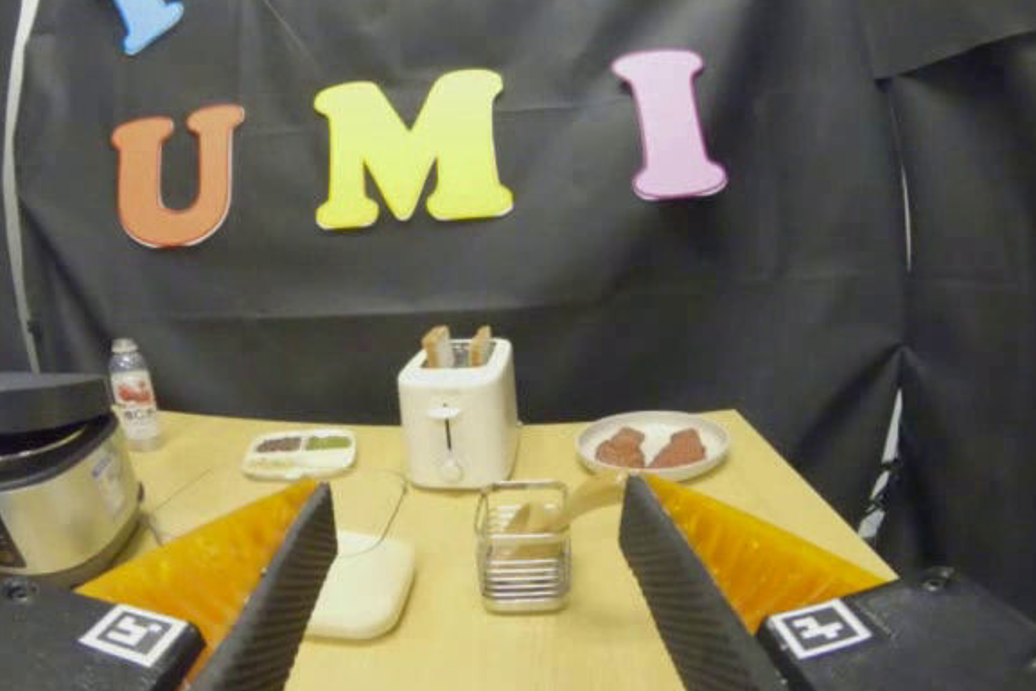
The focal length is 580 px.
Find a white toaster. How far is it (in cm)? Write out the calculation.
Location: (462, 419)
Edge pixels: (401, 422), (515, 410)
Apparent size = √((515 − 401)² + (422 − 410)²) = 115 px
Real size ≈ 13.1 cm
Distance = focal length × real size ÷ apparent size = 580 × 13.1 ÷ 115 = 66.1 cm
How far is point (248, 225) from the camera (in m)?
1.02
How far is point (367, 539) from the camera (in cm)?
48.8
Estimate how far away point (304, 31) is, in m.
1.02
